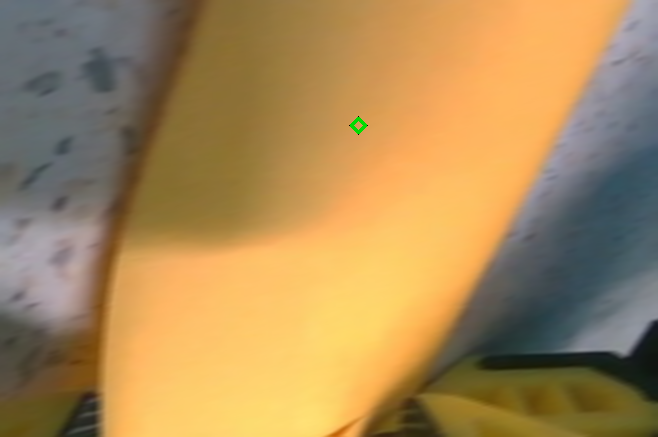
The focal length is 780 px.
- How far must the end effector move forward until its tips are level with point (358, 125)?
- 0.02 meters
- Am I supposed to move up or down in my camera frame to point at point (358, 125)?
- up
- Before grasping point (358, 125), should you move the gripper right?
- yes
